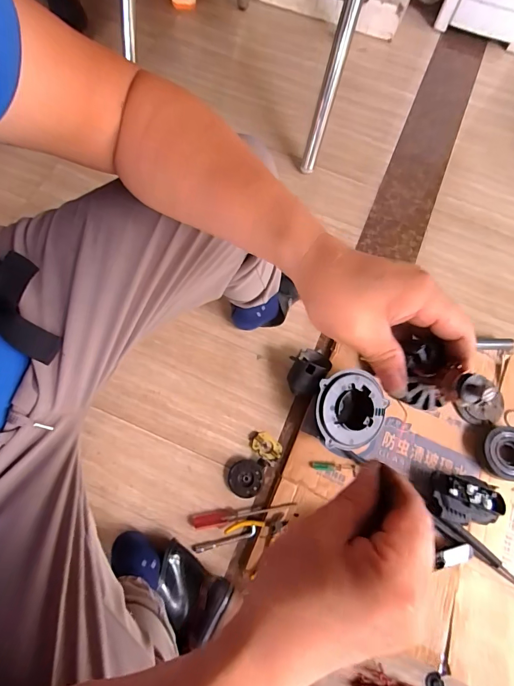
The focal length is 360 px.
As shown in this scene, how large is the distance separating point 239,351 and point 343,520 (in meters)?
0.628

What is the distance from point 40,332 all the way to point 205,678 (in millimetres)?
325

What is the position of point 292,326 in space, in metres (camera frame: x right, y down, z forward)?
(0.081, -0.037, 0.840)

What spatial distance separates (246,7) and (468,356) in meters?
1.403

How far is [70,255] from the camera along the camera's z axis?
1.296ft

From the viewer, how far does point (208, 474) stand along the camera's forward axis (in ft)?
2.413

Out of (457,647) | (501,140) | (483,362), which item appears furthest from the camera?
(501,140)

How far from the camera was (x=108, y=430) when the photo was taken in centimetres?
75.1

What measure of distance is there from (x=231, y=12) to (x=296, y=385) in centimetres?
121.0

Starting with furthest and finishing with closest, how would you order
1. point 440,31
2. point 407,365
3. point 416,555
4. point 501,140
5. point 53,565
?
point 440,31 → point 501,140 → point 53,565 → point 407,365 → point 416,555

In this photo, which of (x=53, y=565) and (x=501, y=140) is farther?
(x=501, y=140)

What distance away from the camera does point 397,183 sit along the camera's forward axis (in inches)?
39.93

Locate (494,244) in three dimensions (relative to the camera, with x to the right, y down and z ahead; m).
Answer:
(0.629, -0.262, 0.968)

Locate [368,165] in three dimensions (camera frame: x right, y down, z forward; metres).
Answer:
(0.310, -0.494, 1.015)

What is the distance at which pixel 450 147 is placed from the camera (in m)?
1.094

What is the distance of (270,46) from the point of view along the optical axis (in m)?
1.116

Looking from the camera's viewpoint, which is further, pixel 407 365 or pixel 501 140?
pixel 501 140

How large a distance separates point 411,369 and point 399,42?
1.403 meters

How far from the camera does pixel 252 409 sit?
77.9 centimetres

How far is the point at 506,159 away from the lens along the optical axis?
1100mm

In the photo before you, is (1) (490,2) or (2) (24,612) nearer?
(2) (24,612)

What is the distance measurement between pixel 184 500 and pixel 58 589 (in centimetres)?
39.8

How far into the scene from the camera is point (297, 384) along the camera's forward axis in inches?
29.22
